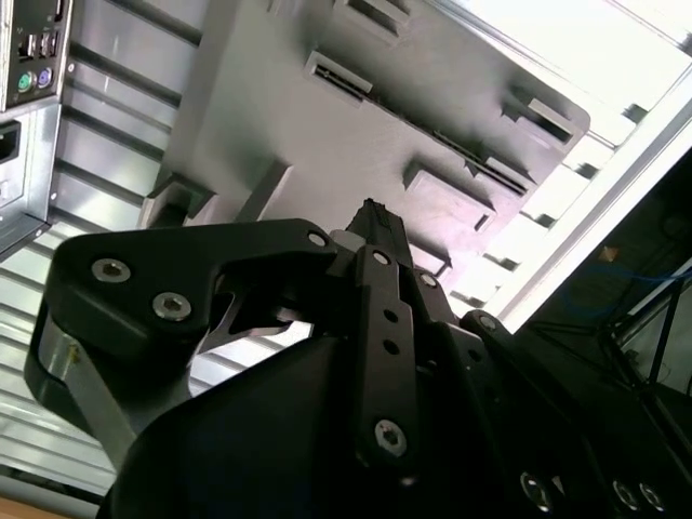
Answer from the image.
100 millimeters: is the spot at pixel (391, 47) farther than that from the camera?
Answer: Yes
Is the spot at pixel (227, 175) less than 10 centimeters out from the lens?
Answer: No
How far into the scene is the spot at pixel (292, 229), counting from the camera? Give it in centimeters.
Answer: The camera is 11.7 centimeters from the spot at pixel (292, 229).
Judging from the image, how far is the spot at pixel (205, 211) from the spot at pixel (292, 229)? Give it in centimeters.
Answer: roughly 18.1 centimeters
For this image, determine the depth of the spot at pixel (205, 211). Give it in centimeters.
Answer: Depth: 28.0 centimeters.
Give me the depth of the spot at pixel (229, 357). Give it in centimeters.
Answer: About 37.3 centimeters.
